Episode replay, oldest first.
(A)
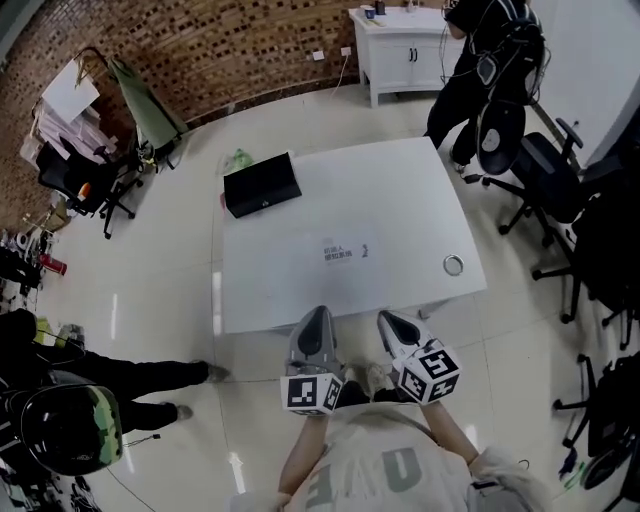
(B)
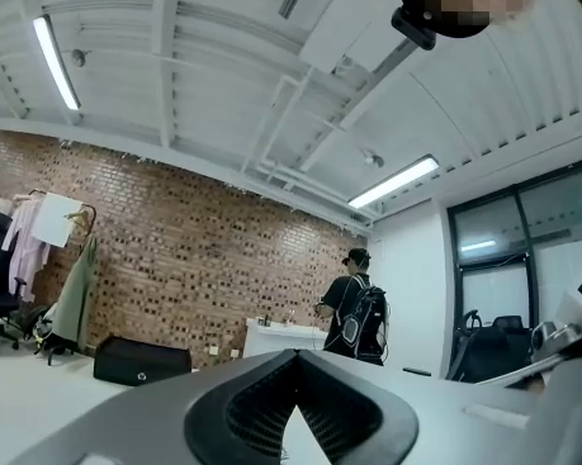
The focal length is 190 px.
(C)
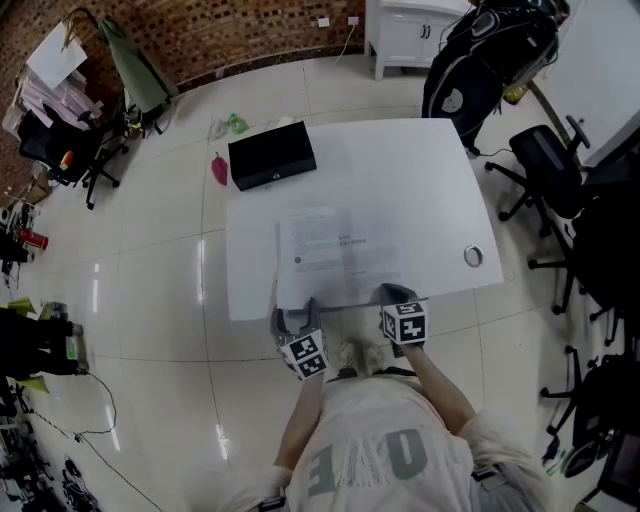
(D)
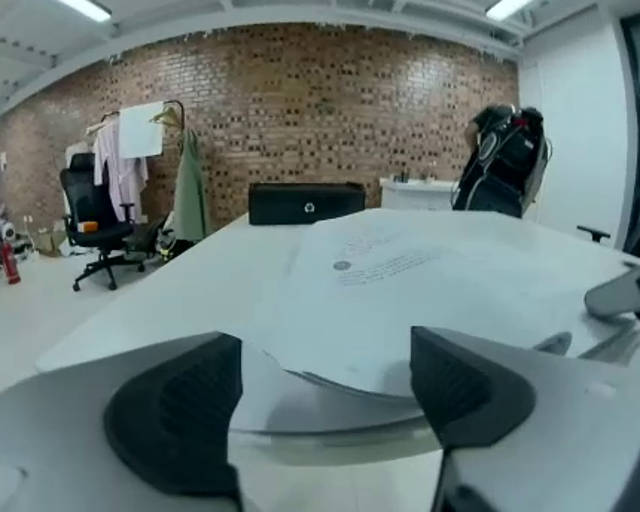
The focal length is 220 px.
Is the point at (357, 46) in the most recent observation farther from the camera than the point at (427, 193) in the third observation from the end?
no

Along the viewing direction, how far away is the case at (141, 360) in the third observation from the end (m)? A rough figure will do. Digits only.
0.3

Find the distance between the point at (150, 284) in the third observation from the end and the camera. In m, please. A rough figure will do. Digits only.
1.7

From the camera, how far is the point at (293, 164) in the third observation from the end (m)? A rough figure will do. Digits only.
2.6

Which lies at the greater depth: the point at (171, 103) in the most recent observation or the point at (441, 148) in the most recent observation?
point at (441, 148) in the most recent observation

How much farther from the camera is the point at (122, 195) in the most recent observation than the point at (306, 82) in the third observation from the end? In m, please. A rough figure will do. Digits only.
0.4

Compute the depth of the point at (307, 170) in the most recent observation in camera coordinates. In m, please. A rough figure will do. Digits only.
2.1

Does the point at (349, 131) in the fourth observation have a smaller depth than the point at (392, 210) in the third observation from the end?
yes

